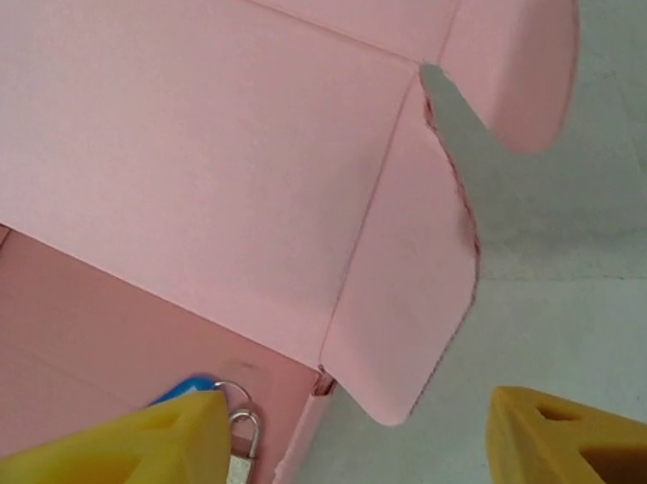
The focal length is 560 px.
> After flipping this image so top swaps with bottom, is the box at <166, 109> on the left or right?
left
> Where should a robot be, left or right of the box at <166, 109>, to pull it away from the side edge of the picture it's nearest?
right
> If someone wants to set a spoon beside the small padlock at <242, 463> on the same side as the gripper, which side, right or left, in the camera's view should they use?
right
